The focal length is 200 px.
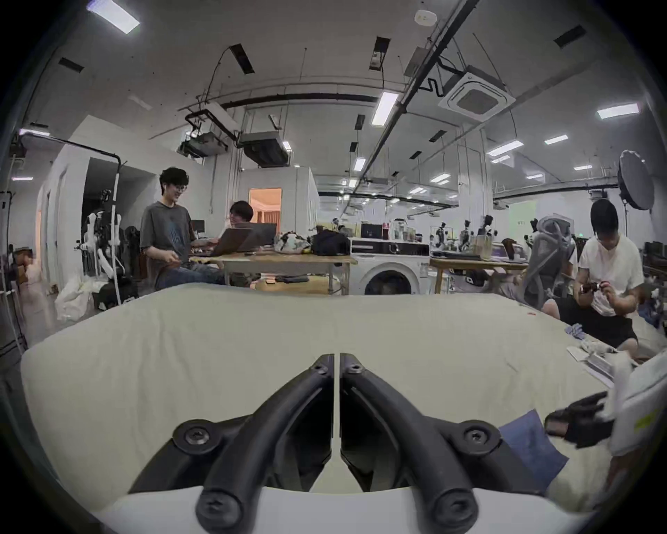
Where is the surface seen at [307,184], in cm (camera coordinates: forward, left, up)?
(584.8, 83.4, 261.7)

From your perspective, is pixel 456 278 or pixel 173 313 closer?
pixel 173 313

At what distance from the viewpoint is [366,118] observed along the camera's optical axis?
18.121 ft

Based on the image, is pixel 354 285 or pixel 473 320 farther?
pixel 354 285

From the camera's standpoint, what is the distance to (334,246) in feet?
4.055

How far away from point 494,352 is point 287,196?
6.220m

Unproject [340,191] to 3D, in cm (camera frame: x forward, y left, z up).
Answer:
(807.4, -27.7, 327.9)

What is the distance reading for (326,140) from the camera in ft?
23.099

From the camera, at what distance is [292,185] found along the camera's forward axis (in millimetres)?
5749

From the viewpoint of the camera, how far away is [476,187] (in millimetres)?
5054

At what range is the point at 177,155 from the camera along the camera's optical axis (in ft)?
11.411

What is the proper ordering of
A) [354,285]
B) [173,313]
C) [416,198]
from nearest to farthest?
[173,313], [354,285], [416,198]

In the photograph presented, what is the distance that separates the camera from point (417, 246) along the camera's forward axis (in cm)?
129.5

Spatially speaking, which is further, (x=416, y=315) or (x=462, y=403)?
(x=416, y=315)

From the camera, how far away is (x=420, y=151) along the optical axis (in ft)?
24.133

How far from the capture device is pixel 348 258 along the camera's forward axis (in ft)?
3.892

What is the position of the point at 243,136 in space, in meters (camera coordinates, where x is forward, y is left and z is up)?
(4.094, 2.351, 3.425)

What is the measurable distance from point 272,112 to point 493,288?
7153 mm

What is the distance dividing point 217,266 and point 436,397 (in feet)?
4.789

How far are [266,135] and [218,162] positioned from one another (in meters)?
1.903

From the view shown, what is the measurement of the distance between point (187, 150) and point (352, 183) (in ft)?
21.023

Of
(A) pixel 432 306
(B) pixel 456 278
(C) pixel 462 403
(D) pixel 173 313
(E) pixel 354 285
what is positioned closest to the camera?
(C) pixel 462 403

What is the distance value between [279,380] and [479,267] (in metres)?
1.598
